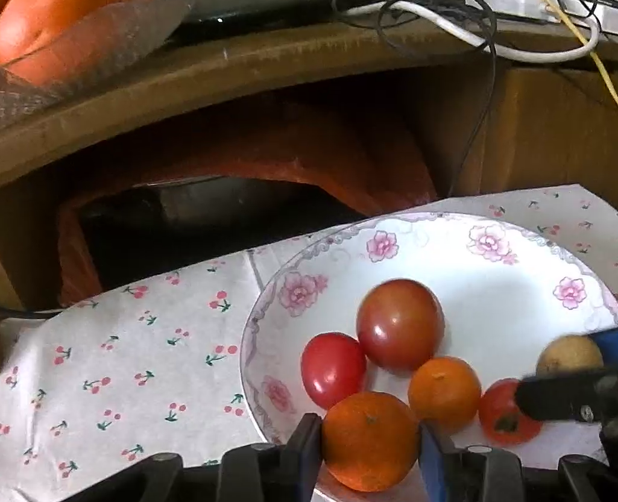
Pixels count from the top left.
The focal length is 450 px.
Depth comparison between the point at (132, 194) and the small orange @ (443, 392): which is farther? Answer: The point at (132, 194), by depth.
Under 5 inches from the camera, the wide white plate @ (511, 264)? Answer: No
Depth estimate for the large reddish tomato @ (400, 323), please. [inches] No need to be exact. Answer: It's about 7 inches away.
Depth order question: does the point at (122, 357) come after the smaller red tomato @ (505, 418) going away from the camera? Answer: Yes
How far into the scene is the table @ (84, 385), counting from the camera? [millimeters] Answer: Depth: 238 millimeters.
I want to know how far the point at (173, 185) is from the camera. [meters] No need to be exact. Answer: 0.35 meters, roughly.
